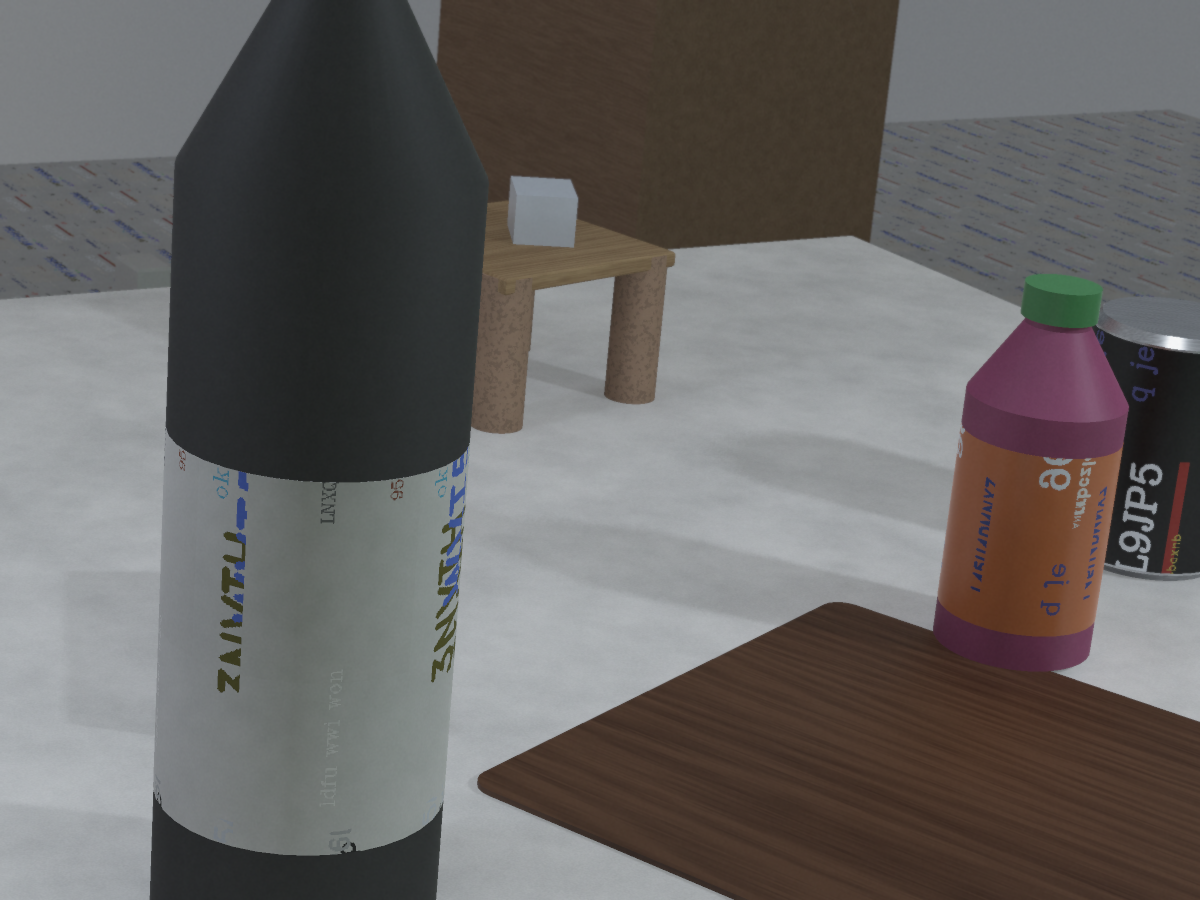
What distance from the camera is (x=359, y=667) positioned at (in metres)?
0.742

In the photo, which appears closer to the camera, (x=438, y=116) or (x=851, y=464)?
(x=438, y=116)

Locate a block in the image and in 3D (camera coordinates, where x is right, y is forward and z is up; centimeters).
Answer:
(542, 211), at (-2.8, 128.6, 11.7)

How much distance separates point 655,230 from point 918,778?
3.088 metres

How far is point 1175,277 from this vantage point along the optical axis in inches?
210.01

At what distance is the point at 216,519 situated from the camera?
73.1cm

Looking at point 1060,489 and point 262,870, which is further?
point 1060,489

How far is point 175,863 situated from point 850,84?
342.9 centimetres

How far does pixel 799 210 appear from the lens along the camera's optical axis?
412.0 cm

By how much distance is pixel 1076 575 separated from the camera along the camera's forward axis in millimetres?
1021

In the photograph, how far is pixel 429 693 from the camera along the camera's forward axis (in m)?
0.764

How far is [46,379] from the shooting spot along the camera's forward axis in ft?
4.180

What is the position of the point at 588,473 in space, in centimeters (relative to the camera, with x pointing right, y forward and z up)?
(-0.5, 121.2, -1.1)

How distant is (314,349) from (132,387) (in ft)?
1.921

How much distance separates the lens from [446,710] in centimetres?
78.1

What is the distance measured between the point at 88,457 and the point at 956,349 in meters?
0.518

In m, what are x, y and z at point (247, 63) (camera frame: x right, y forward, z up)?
(-0.096, 0.712, 0.105)

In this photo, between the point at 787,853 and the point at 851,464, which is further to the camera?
the point at 851,464
